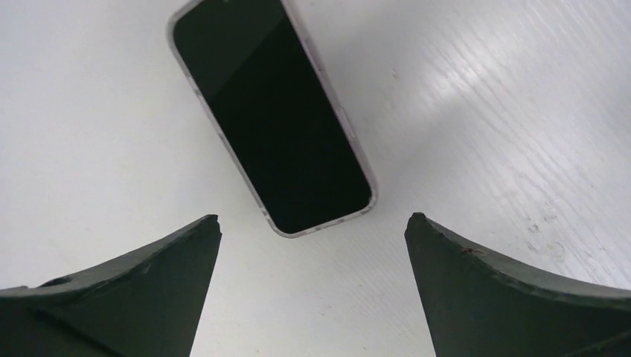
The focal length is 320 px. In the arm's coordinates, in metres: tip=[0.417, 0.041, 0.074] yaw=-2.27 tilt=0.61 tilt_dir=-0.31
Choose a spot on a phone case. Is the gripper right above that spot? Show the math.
Phone case: pixel (309, 48)
Where the gripper would land: (336, 183)
Gap right in the picture ≈ -0.016 m
Gap up in the picture ≈ 0.078 m
Picture right, in the arm's axes = (cos(yaw), sin(yaw)) = (cos(-2.27), sin(-2.27)) = (-0.644, -0.765)
Picture up, in the arm's axes = (-sin(yaw), cos(yaw)) = (0.765, -0.644)
Move = gap right · picture right + gap up · picture up = -0.016 · (-0.644, -0.765) + 0.078 · (0.765, -0.644) = (0.070, -0.038) m
New position = tip + move = (0.417, 0.041) + (0.070, -0.038) = (0.487, 0.003) m
Distance to move = √(0.070² + (-0.038)²) = 0.080 m
Lined up (within 0.02 m)? 0.080 ≥ 0.02, so no
